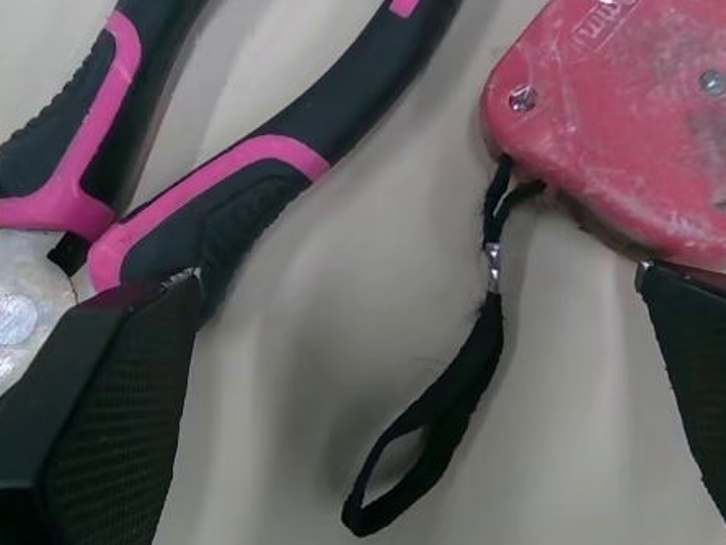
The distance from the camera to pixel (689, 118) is 100 mm.
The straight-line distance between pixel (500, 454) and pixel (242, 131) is 74 mm.
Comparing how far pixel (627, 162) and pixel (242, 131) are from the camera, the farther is pixel (242, 131).
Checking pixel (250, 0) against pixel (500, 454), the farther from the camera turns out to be pixel (250, 0).
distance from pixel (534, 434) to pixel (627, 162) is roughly 46 mm
